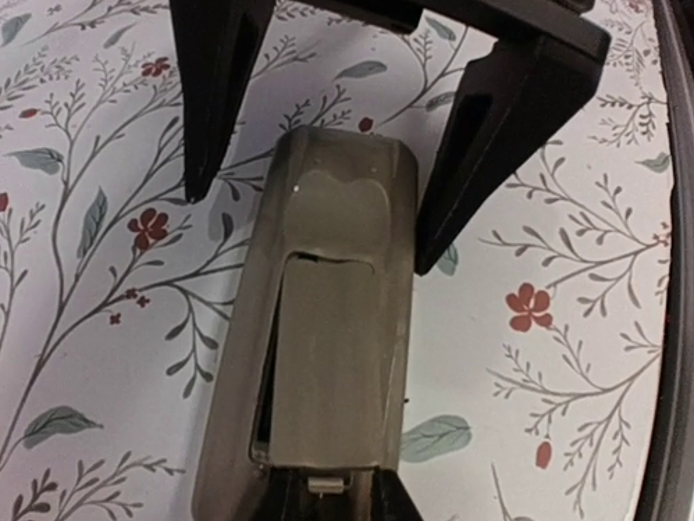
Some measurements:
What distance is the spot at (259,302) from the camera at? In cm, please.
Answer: 11.8 cm
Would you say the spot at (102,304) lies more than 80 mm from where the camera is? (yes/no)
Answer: yes
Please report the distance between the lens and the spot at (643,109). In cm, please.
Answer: 21.9 cm
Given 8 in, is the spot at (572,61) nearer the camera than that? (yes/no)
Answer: yes
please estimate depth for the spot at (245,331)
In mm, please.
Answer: 115 mm
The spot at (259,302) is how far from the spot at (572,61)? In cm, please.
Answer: 9.9 cm
